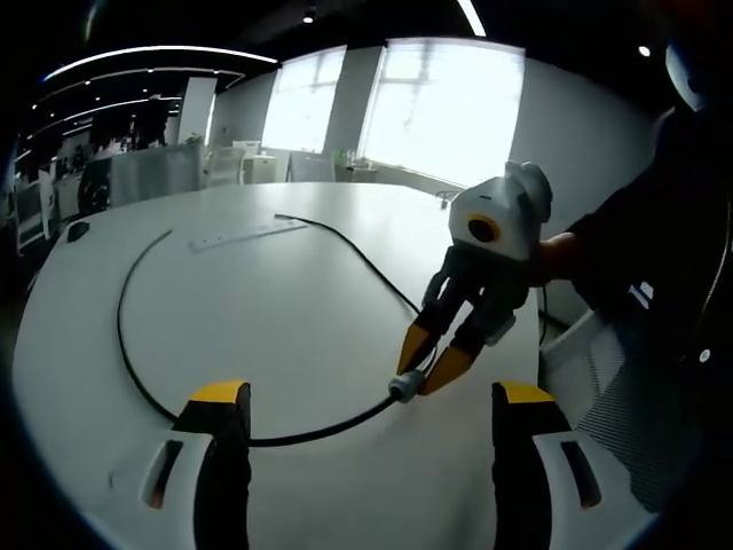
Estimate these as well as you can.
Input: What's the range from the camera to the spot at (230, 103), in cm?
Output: It's roughly 423.7 centimetres from the lens.
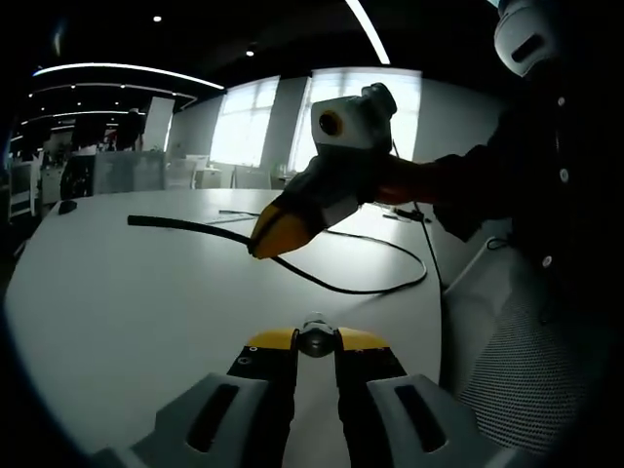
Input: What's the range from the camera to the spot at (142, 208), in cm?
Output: It's roughly 50.2 centimetres from the lens.
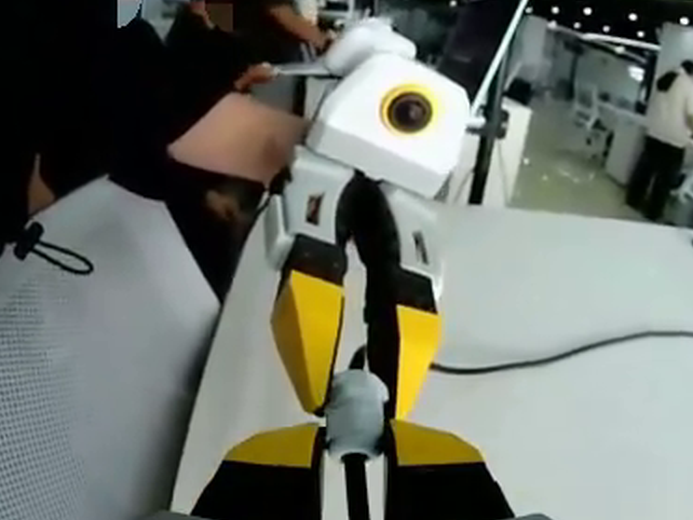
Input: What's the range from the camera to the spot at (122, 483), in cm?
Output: It's roughly 20.9 centimetres from the lens.
